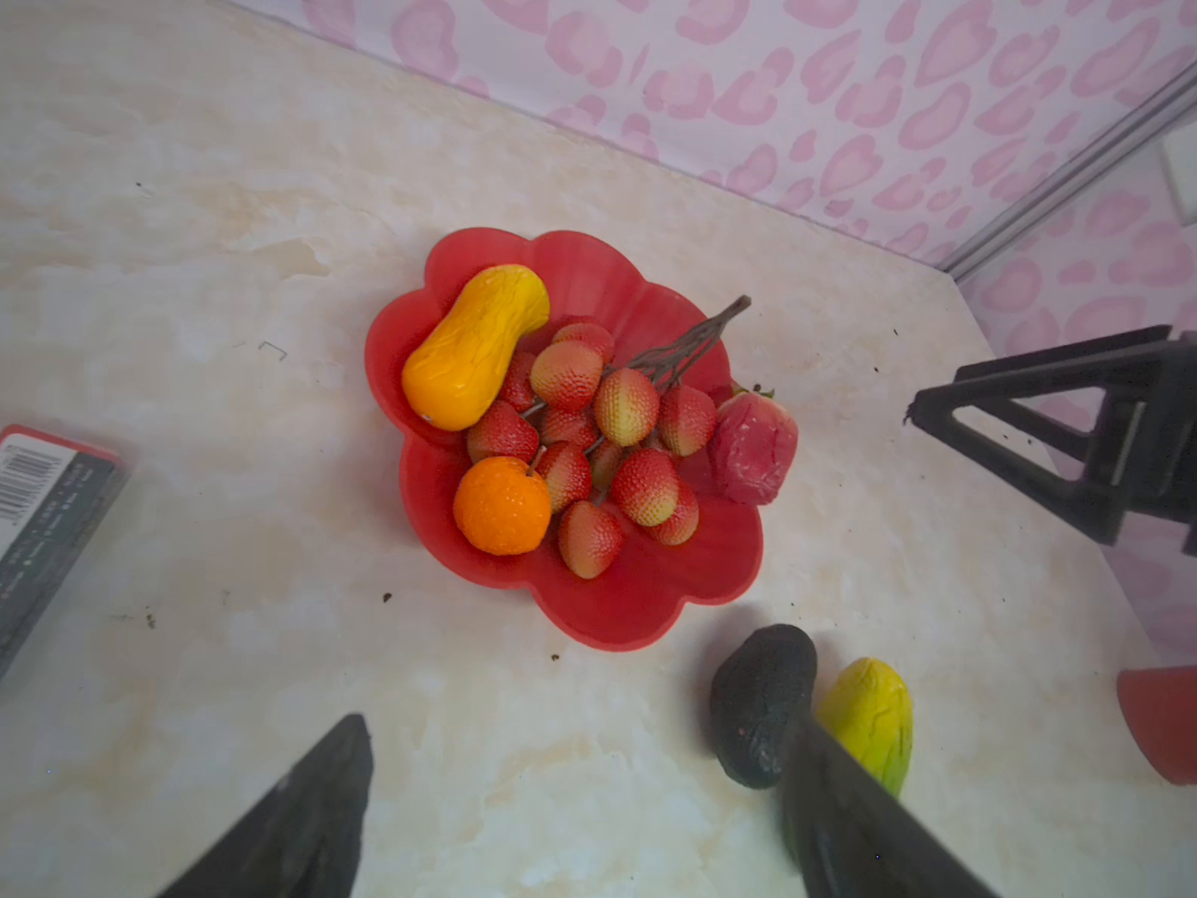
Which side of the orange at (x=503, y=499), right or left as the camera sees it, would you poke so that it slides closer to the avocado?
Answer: Left.
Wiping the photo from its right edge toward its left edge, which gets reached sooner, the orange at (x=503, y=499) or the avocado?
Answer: The avocado.
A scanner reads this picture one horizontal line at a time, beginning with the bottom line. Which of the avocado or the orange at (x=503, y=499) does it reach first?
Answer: The avocado.
